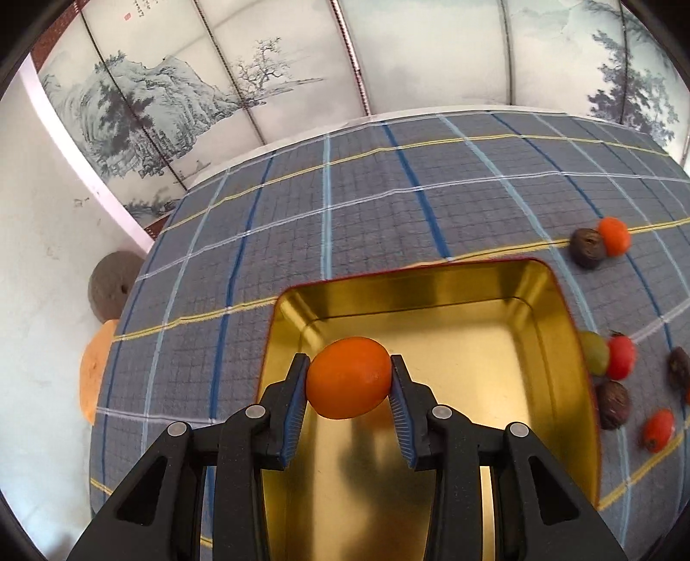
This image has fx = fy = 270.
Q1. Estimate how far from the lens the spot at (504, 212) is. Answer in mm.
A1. 217 mm.

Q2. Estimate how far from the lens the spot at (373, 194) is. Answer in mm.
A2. 277 mm.

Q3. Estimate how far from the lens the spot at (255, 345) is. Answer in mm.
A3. 207 mm.

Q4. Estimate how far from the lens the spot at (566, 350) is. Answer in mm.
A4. 108 mm.

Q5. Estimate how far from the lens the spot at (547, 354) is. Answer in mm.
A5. 130 mm.

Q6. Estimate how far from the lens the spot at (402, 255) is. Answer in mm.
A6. 219 mm.

